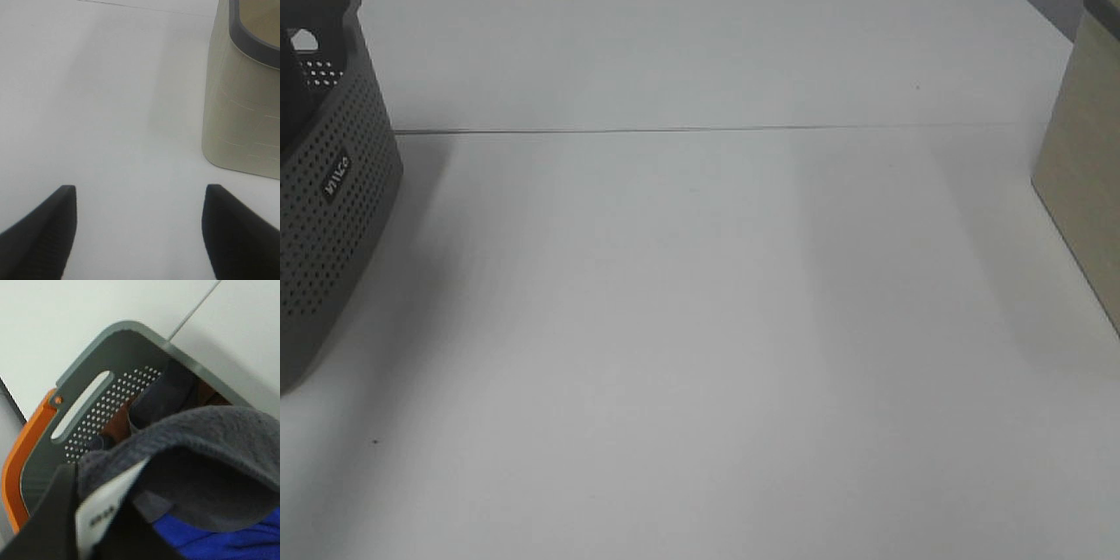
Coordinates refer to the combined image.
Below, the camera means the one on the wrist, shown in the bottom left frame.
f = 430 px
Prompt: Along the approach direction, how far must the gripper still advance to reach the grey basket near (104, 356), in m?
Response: roughly 0.344 metres

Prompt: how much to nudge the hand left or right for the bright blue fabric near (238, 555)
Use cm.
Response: right: 15.9 centimetres

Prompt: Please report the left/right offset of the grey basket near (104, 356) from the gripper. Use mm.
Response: right: 31 millimetres

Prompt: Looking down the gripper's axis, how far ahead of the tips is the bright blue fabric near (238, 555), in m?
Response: roughly 0.235 metres

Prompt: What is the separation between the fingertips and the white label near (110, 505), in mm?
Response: roughly 31 millimetres

